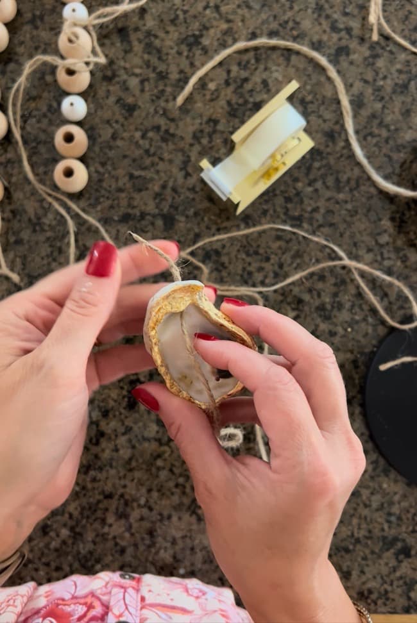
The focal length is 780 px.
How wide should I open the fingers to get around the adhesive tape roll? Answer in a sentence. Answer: Width-wise, the adhesive tape roll comes in at 0.7 inches.
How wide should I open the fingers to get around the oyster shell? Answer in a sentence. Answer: Width-wise, the oyster shell comes in at 1.9 inches.
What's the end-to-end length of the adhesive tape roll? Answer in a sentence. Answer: In the real world, the longest dimension of the adhesive tape roll is about 2.7 inches.
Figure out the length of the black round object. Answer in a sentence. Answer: The true length of the black round object, not its pixel size, is 3.6 inches.
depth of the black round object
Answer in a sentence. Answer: Looking through the camera, the black round object is about 20.1 inches away.
